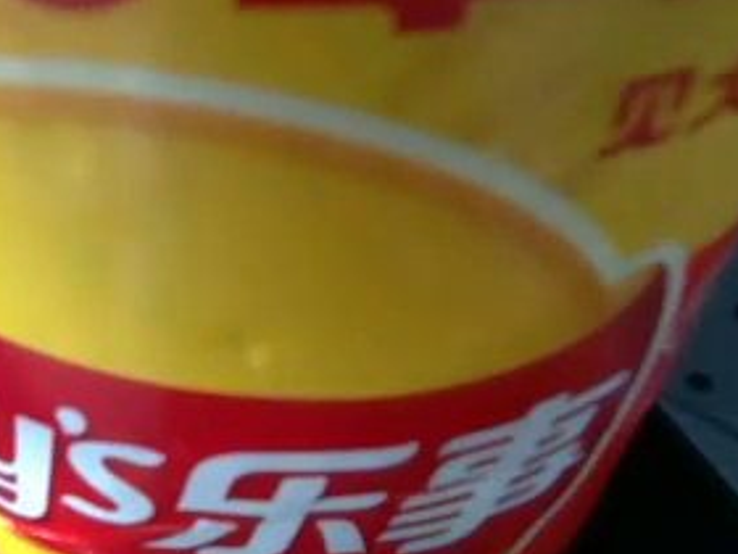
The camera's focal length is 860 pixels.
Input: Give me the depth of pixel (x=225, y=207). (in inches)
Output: 1.6 in
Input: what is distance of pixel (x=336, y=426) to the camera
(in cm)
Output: 5.3 cm
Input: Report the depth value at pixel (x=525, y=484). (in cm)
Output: 6.5 cm
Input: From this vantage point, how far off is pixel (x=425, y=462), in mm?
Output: 58 mm
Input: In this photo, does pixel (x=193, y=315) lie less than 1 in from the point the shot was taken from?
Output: No
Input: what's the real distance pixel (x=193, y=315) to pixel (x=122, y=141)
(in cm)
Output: 1.1 cm
